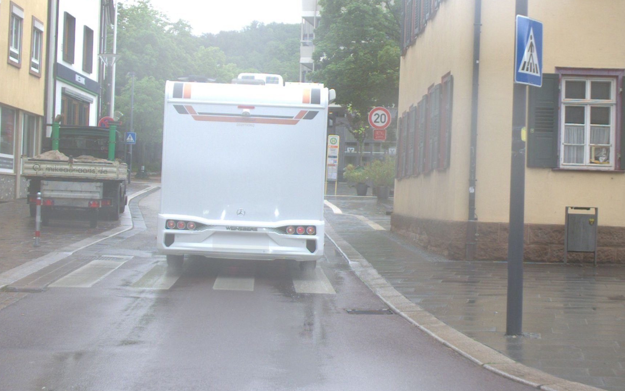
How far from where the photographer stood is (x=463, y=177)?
20.8 meters

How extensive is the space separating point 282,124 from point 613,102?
22.3 feet

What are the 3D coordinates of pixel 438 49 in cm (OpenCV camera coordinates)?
(260, -298, 2557)

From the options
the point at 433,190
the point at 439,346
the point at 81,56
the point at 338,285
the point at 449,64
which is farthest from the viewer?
the point at 81,56

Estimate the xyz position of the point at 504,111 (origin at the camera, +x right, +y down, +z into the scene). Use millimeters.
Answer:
(3145, -1362, 20365)

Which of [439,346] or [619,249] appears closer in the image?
[439,346]

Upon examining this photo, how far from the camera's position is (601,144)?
2049 cm

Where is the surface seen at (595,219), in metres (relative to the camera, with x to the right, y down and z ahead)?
(4.44, 0.38, 19.55)

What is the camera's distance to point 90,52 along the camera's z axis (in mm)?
48727

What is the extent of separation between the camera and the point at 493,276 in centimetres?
2031

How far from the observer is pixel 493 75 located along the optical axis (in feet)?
66.9

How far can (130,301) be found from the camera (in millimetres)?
13758

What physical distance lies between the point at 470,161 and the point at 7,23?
20.9m

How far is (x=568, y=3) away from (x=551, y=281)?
4.53 m

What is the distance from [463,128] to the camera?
20936 mm

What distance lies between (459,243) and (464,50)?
3326mm

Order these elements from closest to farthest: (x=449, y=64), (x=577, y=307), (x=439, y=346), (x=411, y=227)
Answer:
(x=439, y=346)
(x=577, y=307)
(x=449, y=64)
(x=411, y=227)

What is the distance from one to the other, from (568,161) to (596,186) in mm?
621

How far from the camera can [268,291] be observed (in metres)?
16.1

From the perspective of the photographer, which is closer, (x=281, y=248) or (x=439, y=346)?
(x=439, y=346)

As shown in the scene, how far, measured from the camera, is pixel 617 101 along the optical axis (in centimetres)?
2541

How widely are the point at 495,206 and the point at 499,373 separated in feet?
36.6
